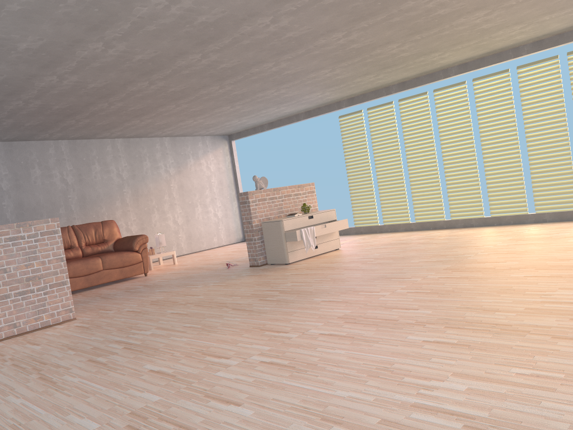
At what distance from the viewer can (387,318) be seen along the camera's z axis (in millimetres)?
3388

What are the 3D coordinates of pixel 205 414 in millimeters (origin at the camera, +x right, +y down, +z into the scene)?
(-373, 914, 2275)

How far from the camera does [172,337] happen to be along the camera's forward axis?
12.3ft

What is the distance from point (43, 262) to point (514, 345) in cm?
426

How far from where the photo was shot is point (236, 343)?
3.34m

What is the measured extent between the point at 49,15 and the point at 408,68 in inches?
199

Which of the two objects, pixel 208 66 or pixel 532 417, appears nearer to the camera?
pixel 532 417

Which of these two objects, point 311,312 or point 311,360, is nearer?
point 311,360

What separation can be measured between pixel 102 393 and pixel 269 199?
4593 mm

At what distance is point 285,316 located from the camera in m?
3.88

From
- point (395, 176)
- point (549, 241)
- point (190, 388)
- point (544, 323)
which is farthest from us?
point (395, 176)

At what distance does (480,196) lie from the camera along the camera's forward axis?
7.55 metres

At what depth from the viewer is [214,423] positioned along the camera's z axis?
2167 mm

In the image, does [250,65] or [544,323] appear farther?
[250,65]

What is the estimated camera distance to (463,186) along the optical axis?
7725 millimetres

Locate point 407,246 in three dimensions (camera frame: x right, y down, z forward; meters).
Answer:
(1.63, 0.42, 6.72)

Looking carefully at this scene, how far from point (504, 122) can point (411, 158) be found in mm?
1589

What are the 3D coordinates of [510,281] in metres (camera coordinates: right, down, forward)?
(1.75, 0.52, 3.88)

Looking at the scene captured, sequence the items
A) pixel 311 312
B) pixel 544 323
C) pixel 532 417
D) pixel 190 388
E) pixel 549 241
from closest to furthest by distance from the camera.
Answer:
pixel 532 417, pixel 190 388, pixel 544 323, pixel 311 312, pixel 549 241

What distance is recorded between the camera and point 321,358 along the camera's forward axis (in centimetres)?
280

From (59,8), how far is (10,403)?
2610 millimetres

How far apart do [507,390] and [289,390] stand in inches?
38.4

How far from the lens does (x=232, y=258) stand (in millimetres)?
8348
